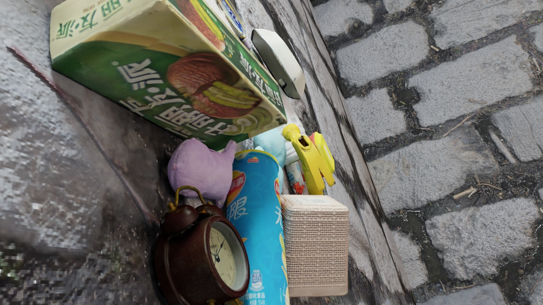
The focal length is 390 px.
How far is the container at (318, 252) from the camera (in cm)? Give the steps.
Edges: (314, 194), (316, 296)
Real span ≈ 13.3 cm
Span in pixels = √((316 − 314)² + (296 − 194)²) = 102 px
Depth = focal length × real span ÷ span in pixels = 390 × 13.3 ÷ 102 = 50.9 cm
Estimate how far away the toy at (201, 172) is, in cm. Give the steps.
Edges: (172, 188), (235, 142)
Real span ≈ 8.6 cm
Span in pixels = √((235 − 172)² + (188 − 142)²) = 78 px
Depth = focal length × real span ÷ span in pixels = 390 × 8.6 ÷ 78 = 43.0 cm
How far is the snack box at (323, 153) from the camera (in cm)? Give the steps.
Edges: (311, 133), (335, 170)
Real span ≈ 9.5 cm
Span in pixels = √((335 − 311)² + (170 − 133)²) = 44 px
Depth = focal length × real span ÷ span in pixels = 390 × 9.5 ÷ 44 = 84.2 cm
